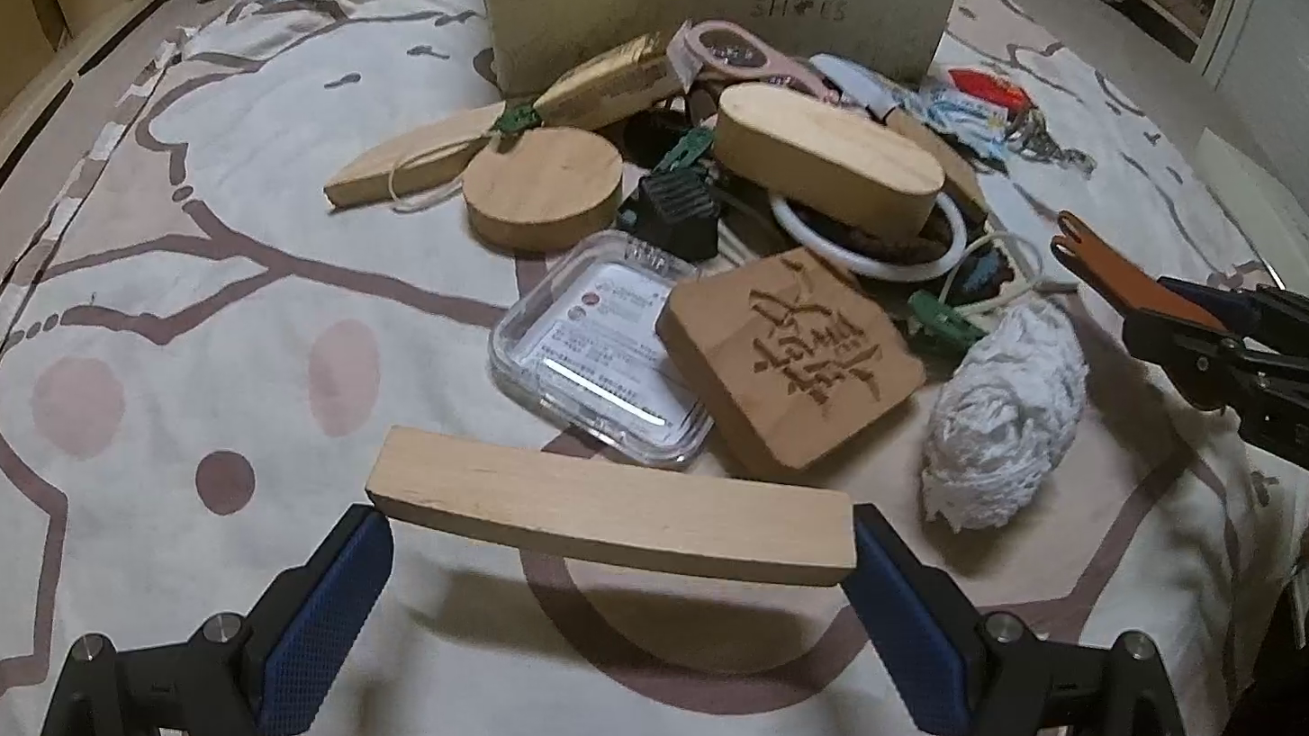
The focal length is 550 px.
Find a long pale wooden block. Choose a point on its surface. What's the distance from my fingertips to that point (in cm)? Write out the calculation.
Where the fingertips would meet: pixel (605, 500), depth ≈ 13.1 cm
Long pale wooden block: pixel (609, 516), depth ≈ 9.9 cm
Forward = object depth − fingertip depth = 9.9 − 13.1 = -3.2 cm
Right of the fingertips ≈ 0.1 cm
Down from the fingertips ≈ -0.5 cm
Total distance = √(forward² + right² + down²) = √((-3.2)² + 0.1² + (-0.5)²) = 3.2 cm
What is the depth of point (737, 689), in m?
0.118
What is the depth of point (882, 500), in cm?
14.8
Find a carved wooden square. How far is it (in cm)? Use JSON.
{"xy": [793, 362], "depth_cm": 15.2}
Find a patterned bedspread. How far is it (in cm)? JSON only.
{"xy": [163, 371], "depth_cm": 16.7}
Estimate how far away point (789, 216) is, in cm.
18.4
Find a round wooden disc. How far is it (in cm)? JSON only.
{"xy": [543, 188], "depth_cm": 21.1}
